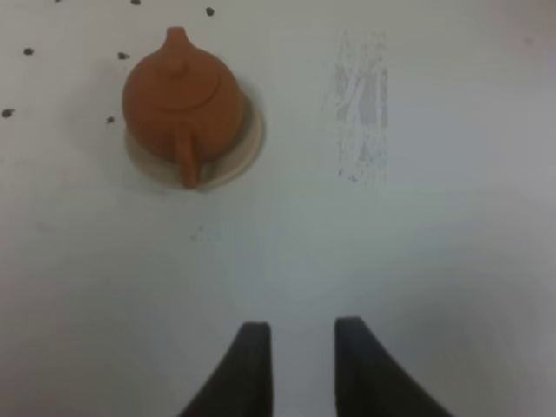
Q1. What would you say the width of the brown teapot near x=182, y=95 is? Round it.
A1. 3 in

